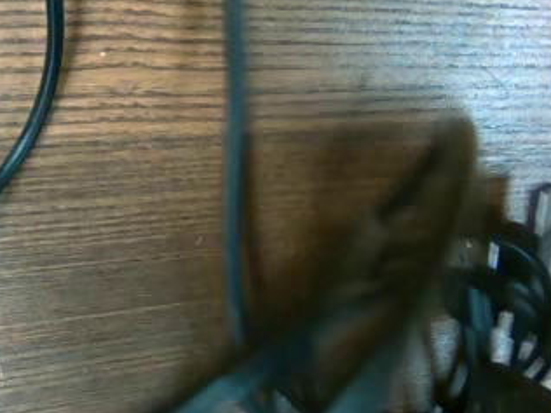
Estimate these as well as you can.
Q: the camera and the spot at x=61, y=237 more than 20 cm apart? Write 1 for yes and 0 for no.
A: 0
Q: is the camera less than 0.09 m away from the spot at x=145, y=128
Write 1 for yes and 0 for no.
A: 0
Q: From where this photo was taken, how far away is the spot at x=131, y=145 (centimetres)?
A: 12.9
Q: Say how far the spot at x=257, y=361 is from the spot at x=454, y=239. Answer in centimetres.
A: 6.8
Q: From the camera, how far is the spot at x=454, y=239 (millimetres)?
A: 174
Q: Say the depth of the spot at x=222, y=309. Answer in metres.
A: 0.153
